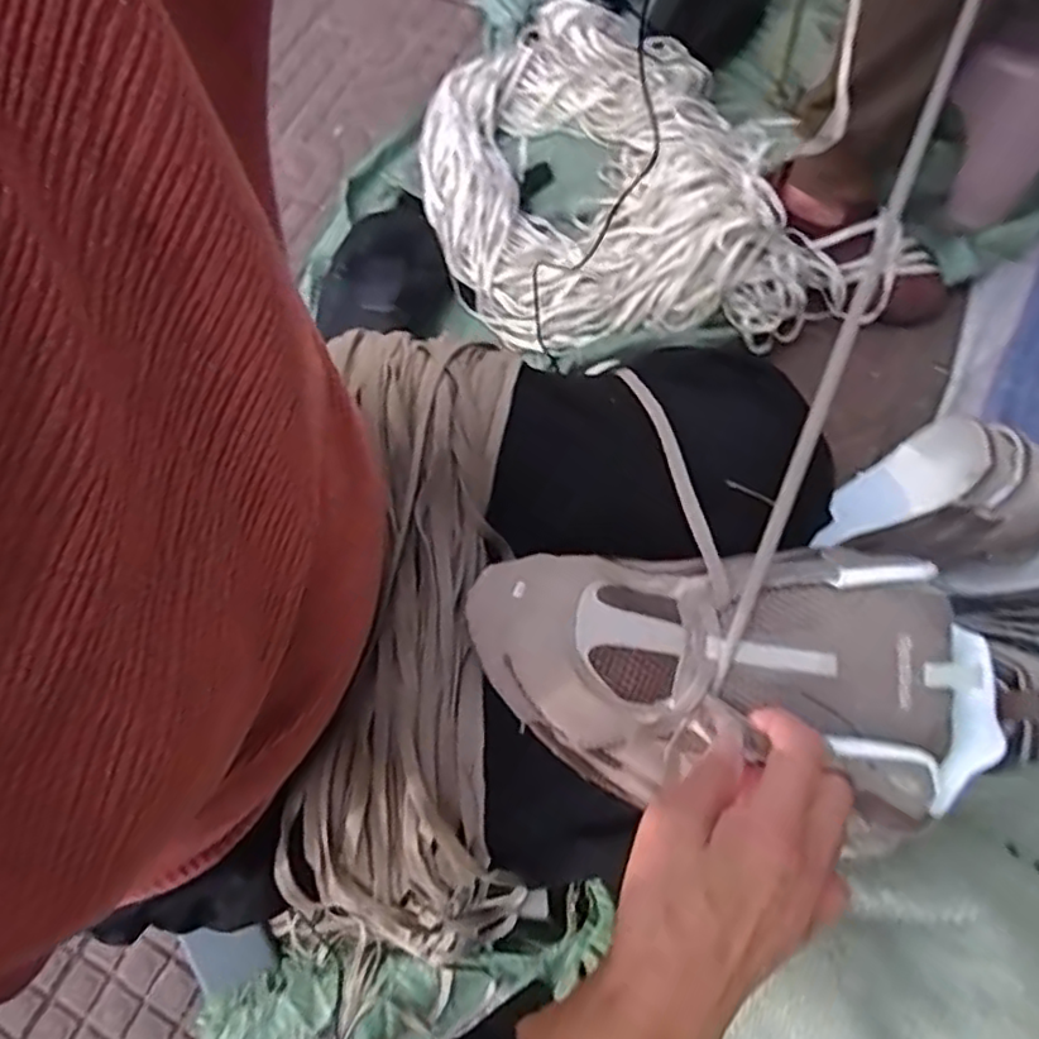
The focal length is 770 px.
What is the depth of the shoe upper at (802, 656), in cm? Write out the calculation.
Edge pixels: (483, 673), (995, 676)
Real span ≈ 25.5 cm
Span in the image = √((995 − 483)² + (676 − 673)²) = 512 px
Distance = focal length × real span / span in the image = 770 × 25.5 / 512 = 38.3 cm
